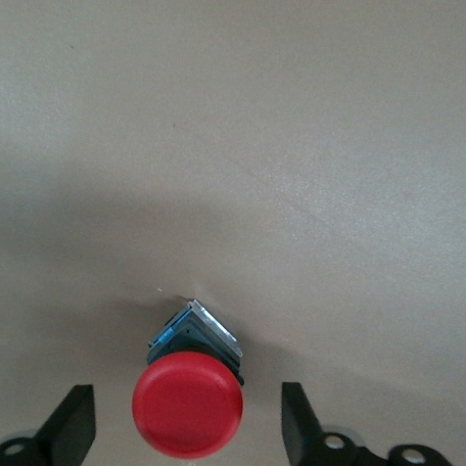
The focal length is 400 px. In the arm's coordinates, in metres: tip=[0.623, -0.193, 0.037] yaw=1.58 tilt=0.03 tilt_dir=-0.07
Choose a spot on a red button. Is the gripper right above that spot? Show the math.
Red button: at (189, 410)
Going straight down, the gripper lands at: (188, 399)
Offset right in the image: about 0.002 m
Offset up in the image: about 0.011 m, after correcting for the viewing angle (in raw pixels, the point is below the landing spot)
Image right, in the arm's axes = (cos(yaw), sin(yaw)) = (cos(1.58), sin(1.58)) = (-0.009, 1.000)
Image up, in the arm's axes = (-sin(yaw), cos(yaw)) = (-1.000, -0.009)
Move = offset right * image right + offset up * image up = 0.002 * (-0.009, 1.000) + 0.011 * (-1.000, -0.009) = (-0.011, 0.002) m
Target = tip + move = (0.623, -0.193) + (-0.011, 0.002) = (0.612, -0.191) m
Length of the move = sqrt((-0.011)^2 + 0.002^2) = 0.011 m
Lined up (within 0.02 m)? 0.011 < 0.02, so yes
